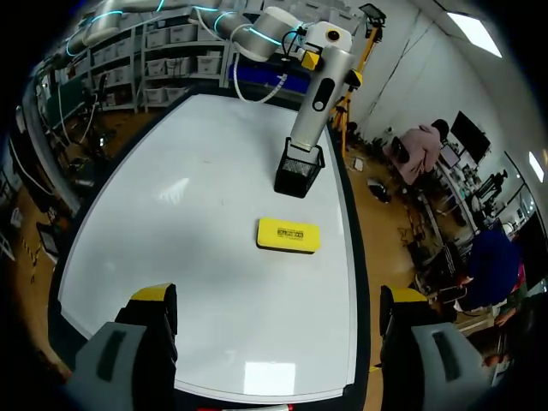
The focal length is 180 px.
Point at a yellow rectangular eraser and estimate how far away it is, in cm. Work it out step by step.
Position in the image: (276, 235)
Opposite edges: (258, 232), (319, 240)
Apparent span = √((319 - 258)² + (240 - 232)²) = 62 px
Physical span ≈ 10.8 cm
Depth = focal length × physical span / apparent span = 180 × 10.8 / 62 = 31.4 cm
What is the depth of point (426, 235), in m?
1.699
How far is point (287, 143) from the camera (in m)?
0.333
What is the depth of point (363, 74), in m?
1.705
